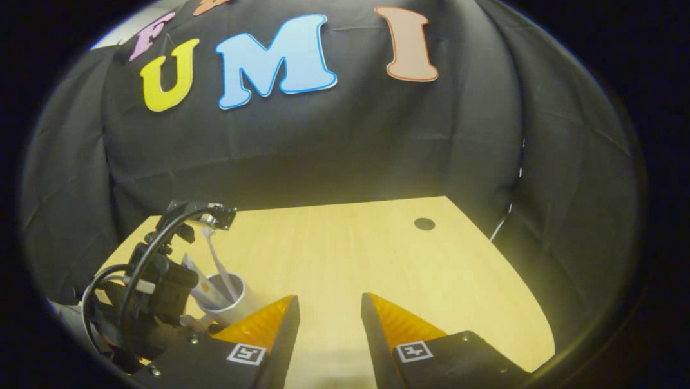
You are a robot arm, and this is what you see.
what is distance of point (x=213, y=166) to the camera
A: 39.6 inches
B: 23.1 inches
B
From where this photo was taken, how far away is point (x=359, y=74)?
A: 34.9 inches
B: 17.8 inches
B
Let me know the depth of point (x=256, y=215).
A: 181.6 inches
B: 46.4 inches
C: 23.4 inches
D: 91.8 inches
C
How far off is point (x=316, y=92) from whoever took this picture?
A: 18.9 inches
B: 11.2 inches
A
